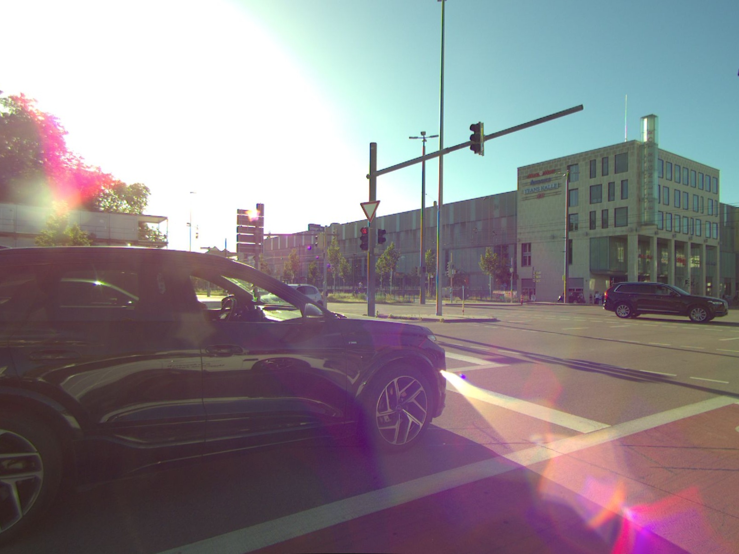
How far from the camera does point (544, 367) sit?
312 inches

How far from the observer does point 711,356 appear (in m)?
9.63

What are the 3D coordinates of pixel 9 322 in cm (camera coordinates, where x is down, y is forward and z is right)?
(25, 252, -207)

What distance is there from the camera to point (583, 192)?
6670 centimetres

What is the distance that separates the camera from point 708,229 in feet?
247

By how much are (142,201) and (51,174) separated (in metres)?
12.7

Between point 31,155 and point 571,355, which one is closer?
point 571,355

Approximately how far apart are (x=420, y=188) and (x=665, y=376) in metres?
34.8

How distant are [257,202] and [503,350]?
2665cm

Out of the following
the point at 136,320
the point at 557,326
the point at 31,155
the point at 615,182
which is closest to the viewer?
the point at 136,320

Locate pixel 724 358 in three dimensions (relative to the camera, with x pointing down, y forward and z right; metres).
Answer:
(1.58, 9.52, 7.17)

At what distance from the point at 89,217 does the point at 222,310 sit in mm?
46006

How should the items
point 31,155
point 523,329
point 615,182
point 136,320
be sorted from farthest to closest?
1. point 615,182
2. point 31,155
3. point 523,329
4. point 136,320

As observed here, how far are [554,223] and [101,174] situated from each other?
67.0 m

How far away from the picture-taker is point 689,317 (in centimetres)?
2139

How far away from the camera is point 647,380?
718cm

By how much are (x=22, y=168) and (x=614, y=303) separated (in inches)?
2328

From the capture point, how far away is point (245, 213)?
32472 millimetres

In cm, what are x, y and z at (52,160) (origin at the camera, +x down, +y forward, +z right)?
(-1178, 4651, -3341)

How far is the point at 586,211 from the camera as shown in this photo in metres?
66.4

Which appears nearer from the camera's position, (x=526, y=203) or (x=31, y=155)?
(x=31, y=155)

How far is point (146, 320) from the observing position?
292 cm
